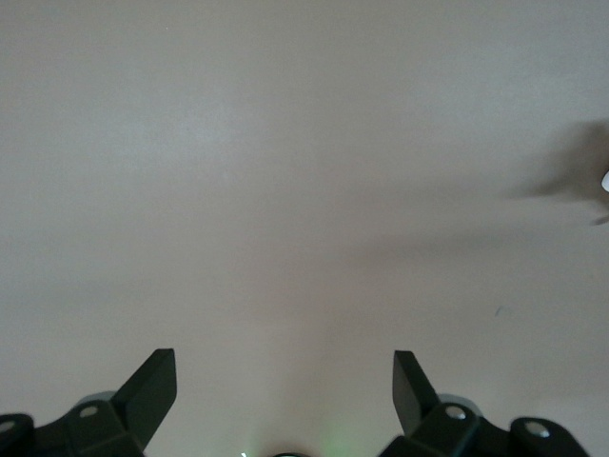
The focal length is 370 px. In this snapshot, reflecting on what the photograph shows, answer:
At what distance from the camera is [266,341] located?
24.48 inches

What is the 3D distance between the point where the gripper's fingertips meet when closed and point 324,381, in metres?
0.51

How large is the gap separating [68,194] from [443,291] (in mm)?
619

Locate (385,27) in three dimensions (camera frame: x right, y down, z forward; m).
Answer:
(0.111, -0.292, 0.520)

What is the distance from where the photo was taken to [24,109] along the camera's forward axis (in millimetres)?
548

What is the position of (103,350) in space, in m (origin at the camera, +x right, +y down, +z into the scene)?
(-0.351, 0.203, 0.629)

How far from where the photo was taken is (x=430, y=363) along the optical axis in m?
0.63

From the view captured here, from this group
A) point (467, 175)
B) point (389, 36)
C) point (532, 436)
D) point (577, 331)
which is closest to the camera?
point (532, 436)

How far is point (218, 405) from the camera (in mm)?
648

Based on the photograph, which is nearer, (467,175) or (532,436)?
(532,436)

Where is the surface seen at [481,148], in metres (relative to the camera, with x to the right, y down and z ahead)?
(0.262, -0.127, 0.553)

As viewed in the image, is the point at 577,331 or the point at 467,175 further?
the point at 577,331

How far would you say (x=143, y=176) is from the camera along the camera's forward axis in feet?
1.86

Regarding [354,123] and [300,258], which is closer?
[354,123]

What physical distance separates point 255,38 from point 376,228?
1.085 ft

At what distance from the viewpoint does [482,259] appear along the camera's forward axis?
58.8 cm

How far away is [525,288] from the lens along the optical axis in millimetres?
597

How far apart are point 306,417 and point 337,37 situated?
0.62 m

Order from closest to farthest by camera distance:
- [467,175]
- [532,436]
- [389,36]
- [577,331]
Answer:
[532,436] < [389,36] < [467,175] < [577,331]

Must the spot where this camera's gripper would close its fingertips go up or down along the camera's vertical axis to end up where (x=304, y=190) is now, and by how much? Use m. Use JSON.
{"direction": "up", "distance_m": 0.126}

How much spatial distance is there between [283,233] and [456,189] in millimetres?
276

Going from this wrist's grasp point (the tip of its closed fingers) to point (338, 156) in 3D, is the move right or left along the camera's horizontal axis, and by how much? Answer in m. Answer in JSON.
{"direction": "right", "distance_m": 0.057}

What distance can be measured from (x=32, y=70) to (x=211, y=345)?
1.636 ft

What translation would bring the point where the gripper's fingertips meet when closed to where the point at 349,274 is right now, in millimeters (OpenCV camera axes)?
(78, 6, 431)

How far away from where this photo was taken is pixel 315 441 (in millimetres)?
661

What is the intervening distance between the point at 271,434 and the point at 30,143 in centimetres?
62.3

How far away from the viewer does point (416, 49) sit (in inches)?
20.68
